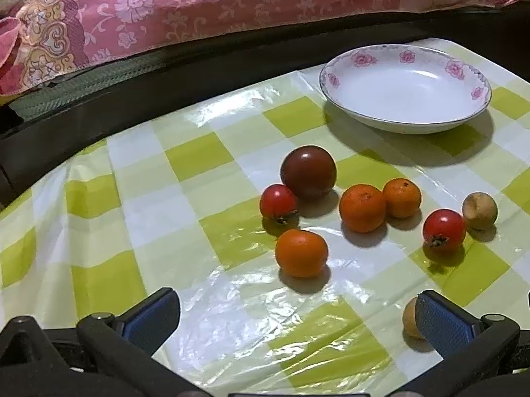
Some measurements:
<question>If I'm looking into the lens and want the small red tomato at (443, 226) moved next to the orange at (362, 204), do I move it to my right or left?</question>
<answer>right</answer>
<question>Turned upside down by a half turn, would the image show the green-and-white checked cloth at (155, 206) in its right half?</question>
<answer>yes</answer>
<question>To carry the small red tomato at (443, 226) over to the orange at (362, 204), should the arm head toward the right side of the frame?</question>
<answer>no</answer>
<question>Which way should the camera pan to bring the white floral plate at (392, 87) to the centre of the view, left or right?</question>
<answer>right</answer>
